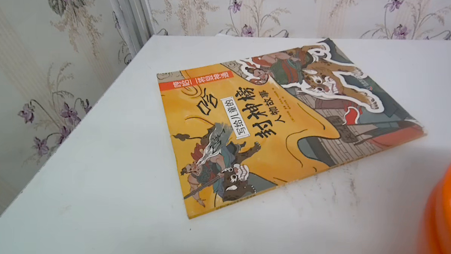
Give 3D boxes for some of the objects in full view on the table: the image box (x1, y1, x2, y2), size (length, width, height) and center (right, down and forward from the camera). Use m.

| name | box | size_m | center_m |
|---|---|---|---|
| yellow book | [157, 39, 425, 218] | [0.226, 0.164, 0.024] | [0.055, -0.018, 0.268] |

